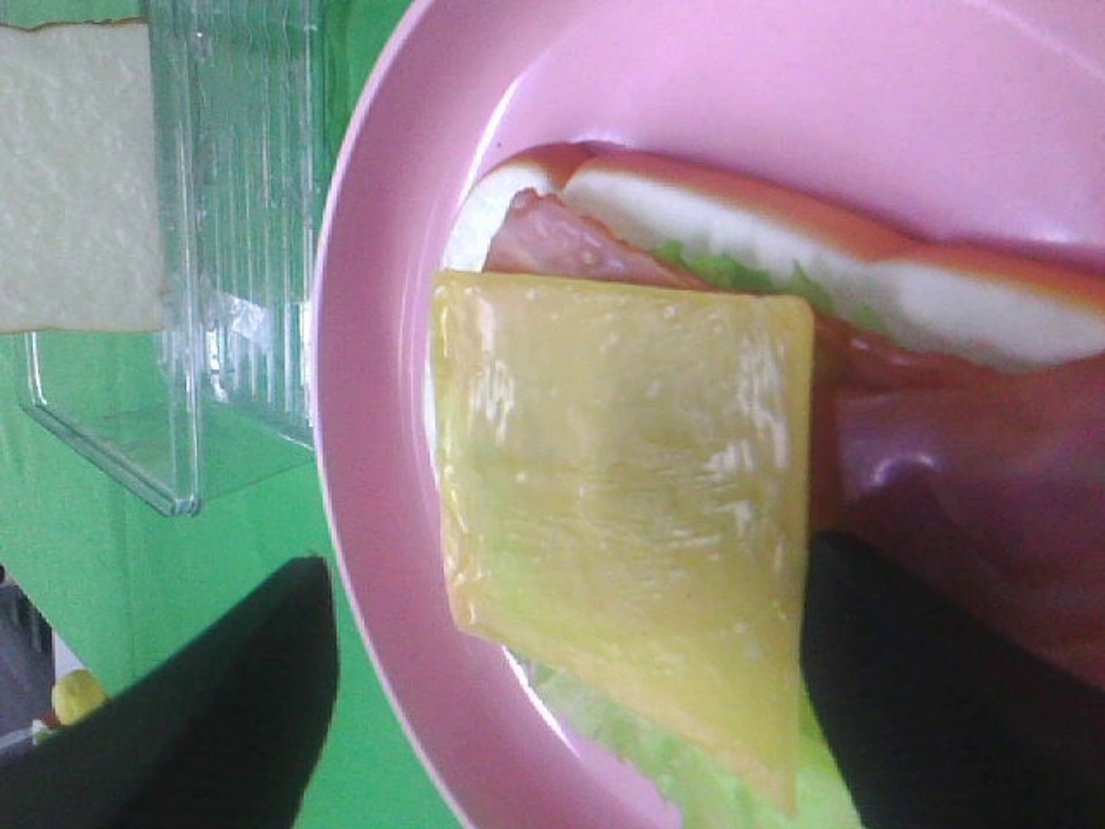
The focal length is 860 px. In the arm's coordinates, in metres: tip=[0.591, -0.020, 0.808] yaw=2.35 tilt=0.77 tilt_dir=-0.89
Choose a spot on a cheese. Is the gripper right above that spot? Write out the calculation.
Cheese: pixel (622, 501)
Spot straight below the gripper: (659, 544)
Offset right in the picture ≈ -0.008 m
Offset up in the picture ≈ 0.005 m
Picture right, in the arm's axes = (cos(yaw), sin(yaw)) = (cos(2.35), sin(2.35)) = (-0.703, 0.711)
Picture up, in the arm's axes = (-sin(yaw), cos(yaw)) = (-0.711, -0.703)
Move = offset right · picture right + offset up · picture up = -0.008 · (-0.703, 0.711) + 0.005 · (-0.711, -0.703) = (0.002, -0.009) m
Goal = tip + move = (0.591, -0.020) + (0.002, -0.009) = (0.593, -0.029) m
Distance to move = √(0.002² + (-0.009)²) = 0.009 m
Lined up (within 0.02 m)? 0.009 < 0.02, so yes
